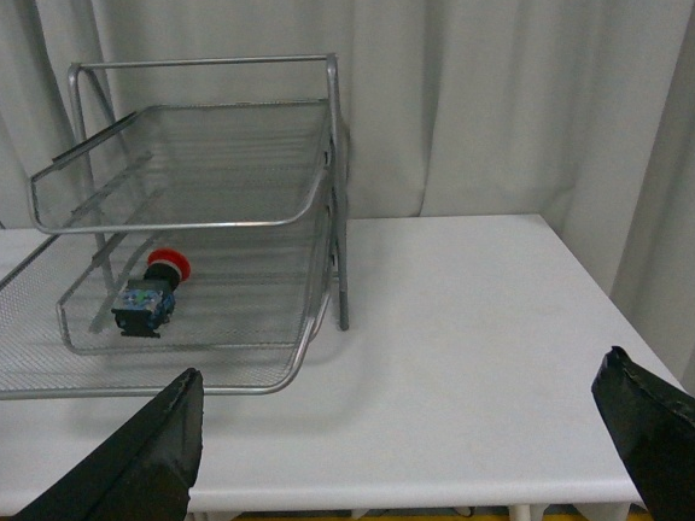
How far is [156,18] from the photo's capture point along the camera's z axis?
58.3 centimetres

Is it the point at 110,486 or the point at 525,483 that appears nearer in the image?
the point at 110,486

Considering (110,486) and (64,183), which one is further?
(64,183)

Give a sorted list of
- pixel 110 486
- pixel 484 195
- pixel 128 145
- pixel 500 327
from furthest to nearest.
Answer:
pixel 484 195 > pixel 128 145 > pixel 500 327 > pixel 110 486

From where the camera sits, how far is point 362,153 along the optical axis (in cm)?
69.9

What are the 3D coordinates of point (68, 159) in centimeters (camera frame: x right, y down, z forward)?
(-28.1, -10.1, 47.7)

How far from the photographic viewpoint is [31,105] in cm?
61.9

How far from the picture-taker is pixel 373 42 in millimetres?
611

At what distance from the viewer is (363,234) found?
0.715 metres

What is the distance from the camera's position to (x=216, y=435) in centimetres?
41.0

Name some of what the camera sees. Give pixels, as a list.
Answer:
- rack [186,227]

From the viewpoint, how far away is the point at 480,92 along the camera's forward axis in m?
0.653

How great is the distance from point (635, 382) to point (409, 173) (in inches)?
25.69

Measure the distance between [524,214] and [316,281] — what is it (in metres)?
0.457

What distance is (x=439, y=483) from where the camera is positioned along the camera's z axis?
1.208 feet

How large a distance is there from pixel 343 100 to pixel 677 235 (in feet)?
1.751

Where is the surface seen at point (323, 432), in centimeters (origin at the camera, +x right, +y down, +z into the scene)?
(-2.0, 14.8, 41.2)

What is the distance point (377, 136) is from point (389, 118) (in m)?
0.031
